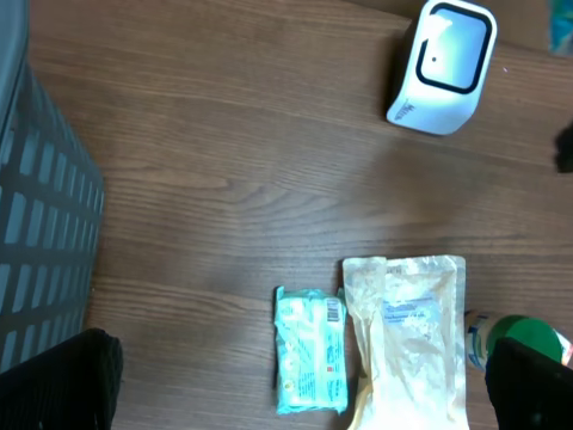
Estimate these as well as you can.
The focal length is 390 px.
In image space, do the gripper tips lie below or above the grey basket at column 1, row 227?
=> Below
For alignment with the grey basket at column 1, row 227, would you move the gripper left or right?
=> left
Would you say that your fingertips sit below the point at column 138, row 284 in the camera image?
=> Yes
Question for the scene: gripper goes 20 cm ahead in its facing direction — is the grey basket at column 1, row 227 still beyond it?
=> No
